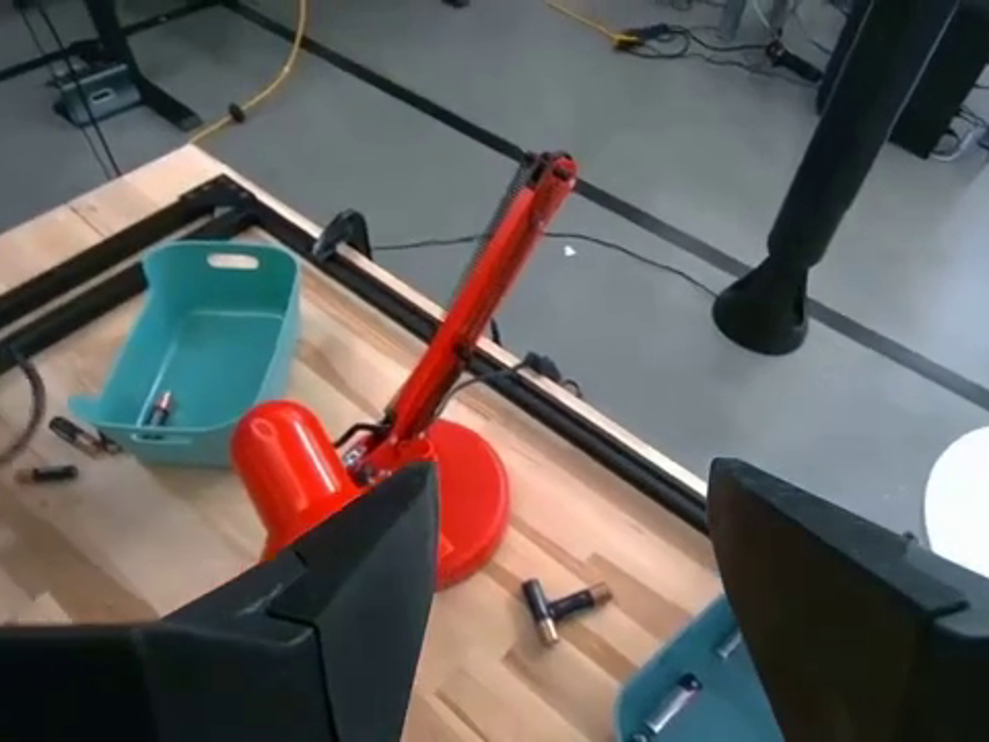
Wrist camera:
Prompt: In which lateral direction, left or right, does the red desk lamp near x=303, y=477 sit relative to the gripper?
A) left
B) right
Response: A

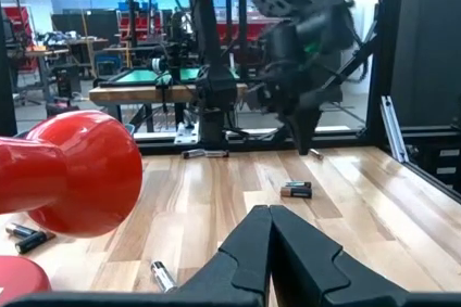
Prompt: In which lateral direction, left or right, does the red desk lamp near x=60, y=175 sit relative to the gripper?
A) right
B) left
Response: B

